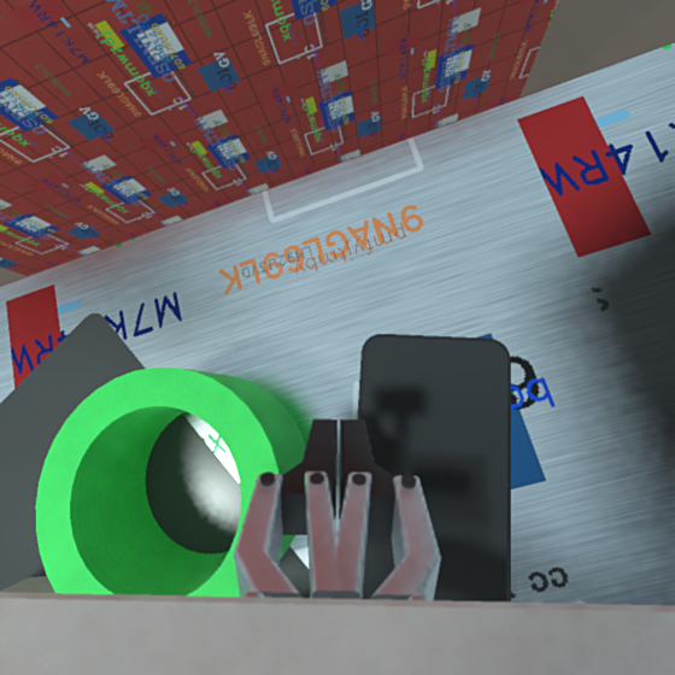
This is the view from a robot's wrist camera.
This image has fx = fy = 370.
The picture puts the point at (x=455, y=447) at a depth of 17.4 cm.
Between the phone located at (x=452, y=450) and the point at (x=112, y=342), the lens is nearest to the phone located at (x=452, y=450).
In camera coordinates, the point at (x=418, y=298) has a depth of 19.6 cm.
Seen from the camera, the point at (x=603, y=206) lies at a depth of 18.9 cm.
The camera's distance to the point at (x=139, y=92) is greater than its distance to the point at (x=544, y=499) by 28.9 cm.
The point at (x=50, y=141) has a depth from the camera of 49.2 cm.
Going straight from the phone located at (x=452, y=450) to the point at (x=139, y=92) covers 54.7 cm.
